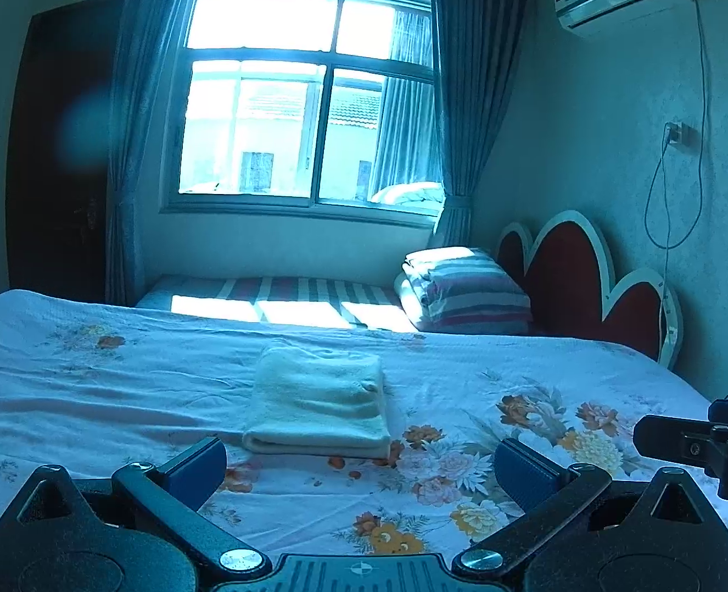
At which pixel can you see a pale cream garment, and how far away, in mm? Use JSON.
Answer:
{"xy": [320, 405], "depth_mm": 511}

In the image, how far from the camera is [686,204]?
1084mm

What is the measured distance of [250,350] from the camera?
2.488ft

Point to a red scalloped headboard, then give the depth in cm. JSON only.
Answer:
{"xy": [592, 282], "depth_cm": 153.3}

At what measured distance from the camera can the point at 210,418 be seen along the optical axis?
0.518 meters

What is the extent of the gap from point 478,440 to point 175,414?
0.421 metres

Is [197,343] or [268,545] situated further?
[197,343]

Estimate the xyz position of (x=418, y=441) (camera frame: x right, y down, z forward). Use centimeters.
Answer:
(6.9, 18.3, 49.5)

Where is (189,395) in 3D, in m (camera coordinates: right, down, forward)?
(-0.268, 0.147, 0.577)

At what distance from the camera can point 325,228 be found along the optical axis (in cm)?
235.1

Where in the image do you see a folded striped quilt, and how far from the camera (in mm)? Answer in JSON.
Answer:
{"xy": [467, 292], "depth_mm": 1744}

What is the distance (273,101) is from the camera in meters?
2.212

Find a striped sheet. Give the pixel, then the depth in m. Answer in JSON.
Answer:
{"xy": [285, 299], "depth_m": 2.021}

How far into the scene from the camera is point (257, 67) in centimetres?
211.7

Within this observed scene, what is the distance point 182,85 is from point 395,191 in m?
1.467

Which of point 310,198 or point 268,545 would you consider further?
point 310,198

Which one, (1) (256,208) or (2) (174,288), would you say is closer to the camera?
(2) (174,288)

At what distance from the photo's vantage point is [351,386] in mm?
547

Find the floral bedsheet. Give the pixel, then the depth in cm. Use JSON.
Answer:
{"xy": [87, 391], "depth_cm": 53.1}

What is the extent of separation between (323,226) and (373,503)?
6.800ft

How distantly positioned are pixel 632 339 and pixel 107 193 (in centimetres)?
266.9

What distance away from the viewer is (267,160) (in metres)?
2.321
